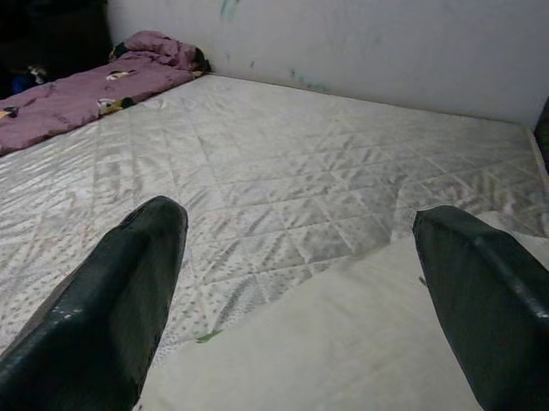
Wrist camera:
Of the surface at (449, 175) and the pillow located at (343, 342), which is a longer way from the camera?

The surface at (449, 175)

Tell me if the surface at (246, 225) is nearer to the camera than 100 centimetres.

Yes

Let me know the depth of the surface at (386, 384).

Approximately 29.0 centimetres

Give the depth of the surface at (110, 175) relative to the camera.

Approximately 85.7 centimetres

What depth does the camera see the surface at (178, 398) at?

Approximately 32.6 centimetres

